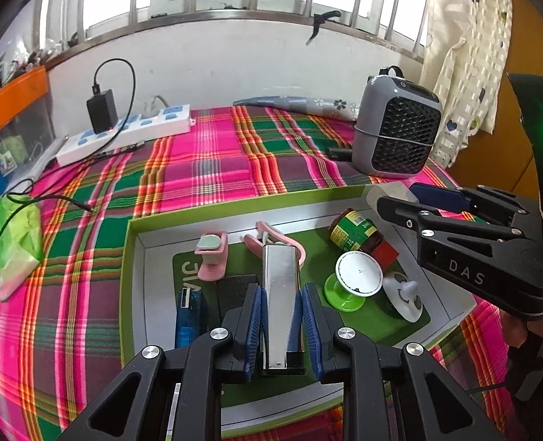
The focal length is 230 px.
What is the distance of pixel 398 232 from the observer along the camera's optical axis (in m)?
0.201

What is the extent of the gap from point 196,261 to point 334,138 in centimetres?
28.2

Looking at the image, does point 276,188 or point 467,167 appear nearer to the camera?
point 276,188

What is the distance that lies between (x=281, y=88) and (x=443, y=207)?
507 mm

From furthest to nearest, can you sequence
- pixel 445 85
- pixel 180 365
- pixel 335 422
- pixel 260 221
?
pixel 445 85
pixel 260 221
pixel 335 422
pixel 180 365

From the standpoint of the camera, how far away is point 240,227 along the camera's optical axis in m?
0.182

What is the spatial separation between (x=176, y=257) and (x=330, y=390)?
0.145 meters

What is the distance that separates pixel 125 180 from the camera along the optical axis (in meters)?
0.227

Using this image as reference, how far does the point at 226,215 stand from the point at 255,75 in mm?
463

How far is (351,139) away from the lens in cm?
33.6

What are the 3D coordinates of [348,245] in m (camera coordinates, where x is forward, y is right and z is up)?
(0.162, 0.058, -0.019)

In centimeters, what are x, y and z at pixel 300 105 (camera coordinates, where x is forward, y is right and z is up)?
(38.0, 5.2, 21.4)

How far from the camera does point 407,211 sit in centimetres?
13.4

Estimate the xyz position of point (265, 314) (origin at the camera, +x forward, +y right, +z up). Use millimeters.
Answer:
(109, -3, -48)

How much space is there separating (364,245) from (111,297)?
0.643 feet

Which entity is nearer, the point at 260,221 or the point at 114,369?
the point at 114,369

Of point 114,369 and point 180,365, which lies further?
point 114,369

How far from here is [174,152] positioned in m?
0.272

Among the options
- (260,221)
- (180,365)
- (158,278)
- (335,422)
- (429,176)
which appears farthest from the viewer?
(429,176)

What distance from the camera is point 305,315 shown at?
100 millimetres

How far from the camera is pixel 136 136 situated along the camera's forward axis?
0.936 feet

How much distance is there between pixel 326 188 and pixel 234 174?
10.5 cm

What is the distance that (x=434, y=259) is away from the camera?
0.283 ft
